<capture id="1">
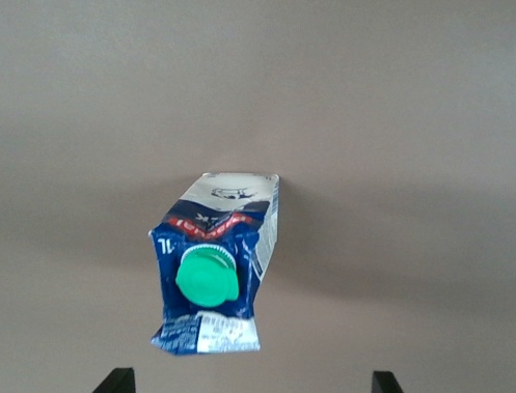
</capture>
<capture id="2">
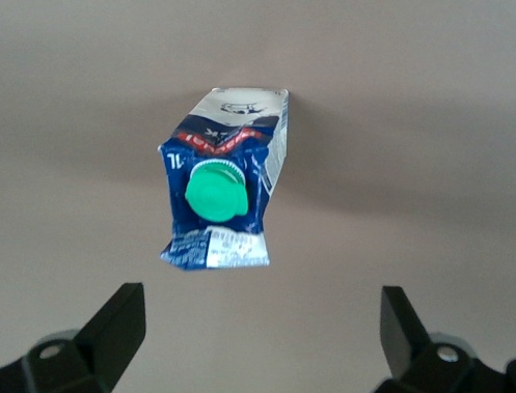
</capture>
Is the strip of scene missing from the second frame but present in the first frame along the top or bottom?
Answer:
Top.
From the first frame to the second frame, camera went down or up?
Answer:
Down.
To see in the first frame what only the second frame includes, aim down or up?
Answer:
Down.
